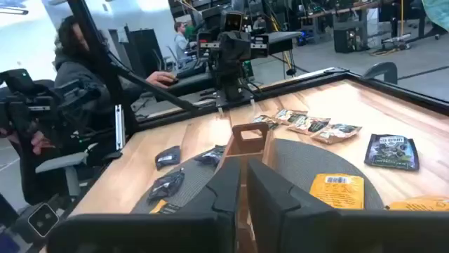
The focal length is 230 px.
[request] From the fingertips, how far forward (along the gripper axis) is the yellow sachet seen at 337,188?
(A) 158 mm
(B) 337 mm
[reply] A
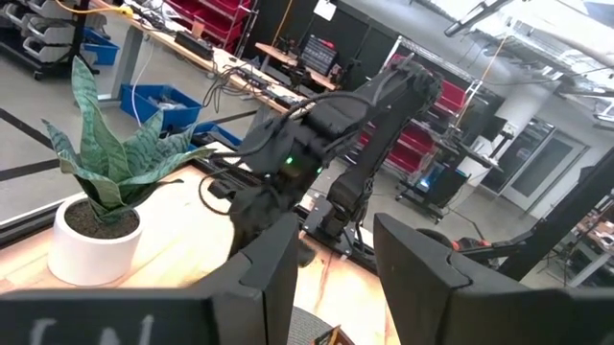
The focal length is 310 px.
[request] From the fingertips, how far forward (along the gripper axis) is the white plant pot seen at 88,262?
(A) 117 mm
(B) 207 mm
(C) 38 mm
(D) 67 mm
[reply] B
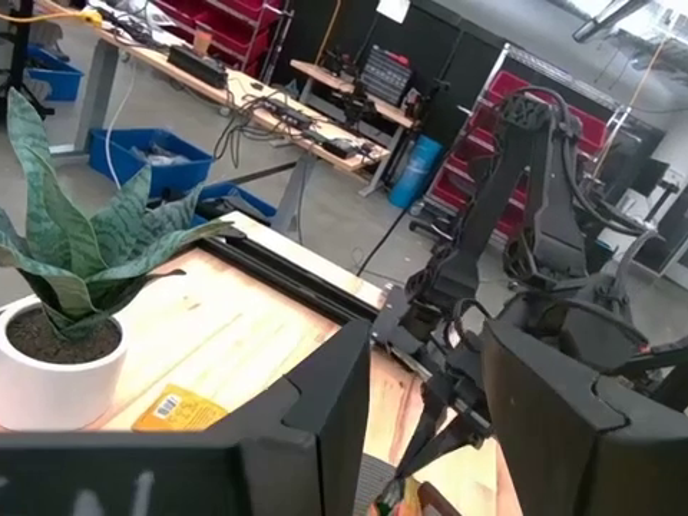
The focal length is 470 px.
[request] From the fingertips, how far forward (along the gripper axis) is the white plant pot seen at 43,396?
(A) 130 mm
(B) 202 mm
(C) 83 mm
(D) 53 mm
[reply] B
